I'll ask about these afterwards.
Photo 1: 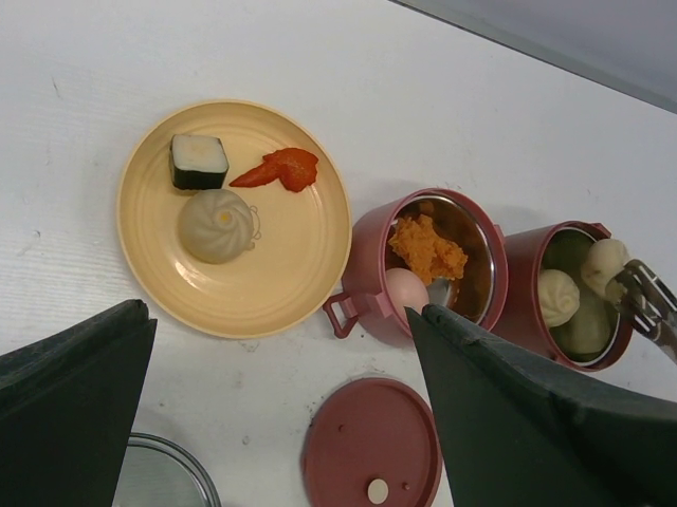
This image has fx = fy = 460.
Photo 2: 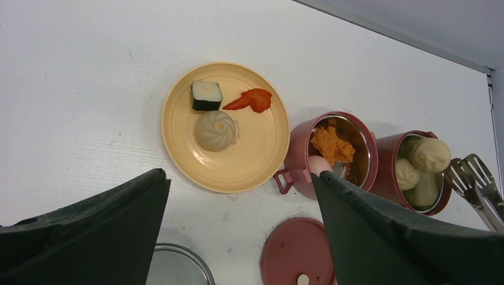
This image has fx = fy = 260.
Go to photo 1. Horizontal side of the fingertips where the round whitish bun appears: right
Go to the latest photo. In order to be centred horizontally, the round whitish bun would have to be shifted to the left.
